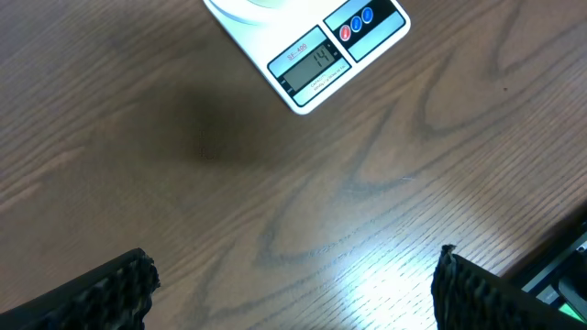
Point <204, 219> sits 31 centimetres from the camera.
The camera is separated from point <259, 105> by 31 centimetres.
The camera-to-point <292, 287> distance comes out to 30 centimetres.
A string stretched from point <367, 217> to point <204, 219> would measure 17 centimetres.
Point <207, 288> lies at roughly 30 centimetres from the camera.
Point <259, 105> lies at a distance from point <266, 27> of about 8 centimetres.
